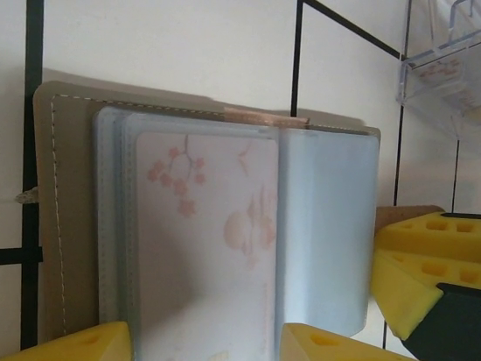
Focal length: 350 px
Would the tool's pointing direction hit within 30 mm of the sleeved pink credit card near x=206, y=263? Yes.
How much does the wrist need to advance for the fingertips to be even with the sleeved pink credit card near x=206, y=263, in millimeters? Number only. 20
